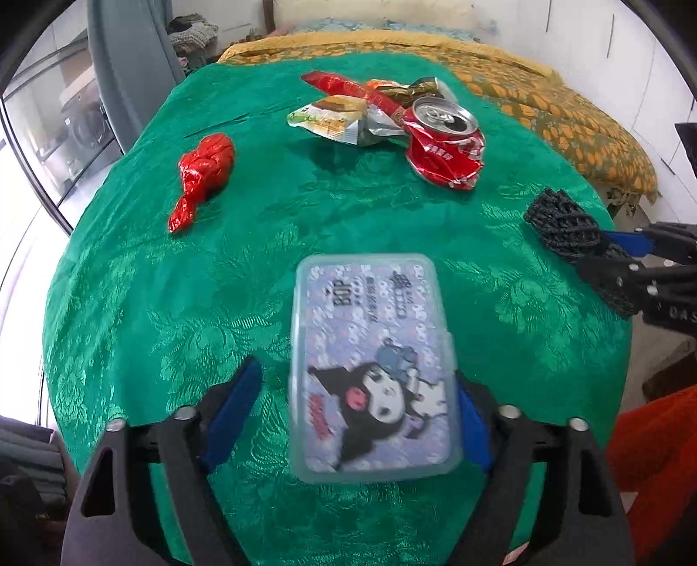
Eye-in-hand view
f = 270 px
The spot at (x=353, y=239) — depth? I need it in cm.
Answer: I'd estimate 16.3 cm.
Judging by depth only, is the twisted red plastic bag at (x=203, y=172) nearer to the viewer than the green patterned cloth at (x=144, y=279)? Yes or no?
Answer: No
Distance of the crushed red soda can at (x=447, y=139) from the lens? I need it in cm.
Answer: I'd say 15.9 cm.
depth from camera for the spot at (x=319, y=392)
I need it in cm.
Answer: I'd say 9.1 cm.
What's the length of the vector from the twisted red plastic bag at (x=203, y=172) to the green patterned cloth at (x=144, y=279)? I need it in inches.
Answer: I get 3.8 in.
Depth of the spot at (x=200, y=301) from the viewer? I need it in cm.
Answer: 14.4 cm.
